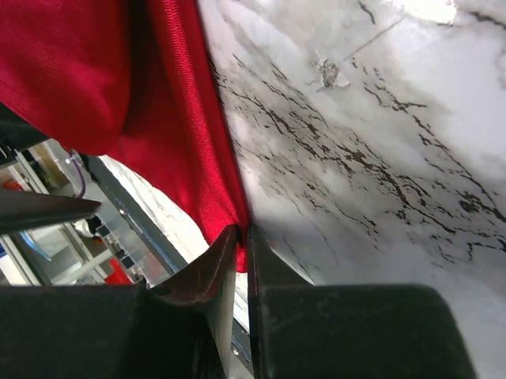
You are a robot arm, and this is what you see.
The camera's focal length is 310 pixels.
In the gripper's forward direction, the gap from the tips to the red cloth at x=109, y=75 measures 32 mm.
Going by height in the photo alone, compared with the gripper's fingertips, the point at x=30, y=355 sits lower.
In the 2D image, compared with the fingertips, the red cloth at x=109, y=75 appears higher.
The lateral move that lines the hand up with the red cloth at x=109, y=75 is 51 mm to the left.
